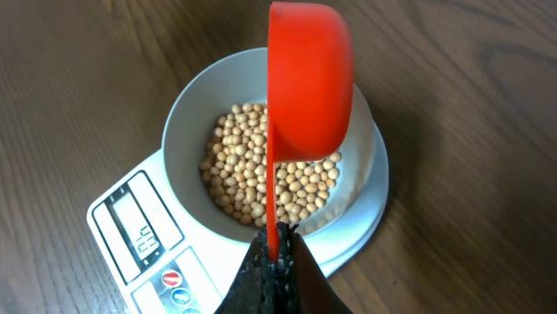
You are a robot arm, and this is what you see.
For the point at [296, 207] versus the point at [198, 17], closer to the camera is the point at [296, 207].
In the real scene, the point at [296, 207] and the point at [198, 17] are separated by 24.1 centimetres, point to point.
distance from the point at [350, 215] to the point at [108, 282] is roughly 19.2 centimetres
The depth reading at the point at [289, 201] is 19.2 centimetres.
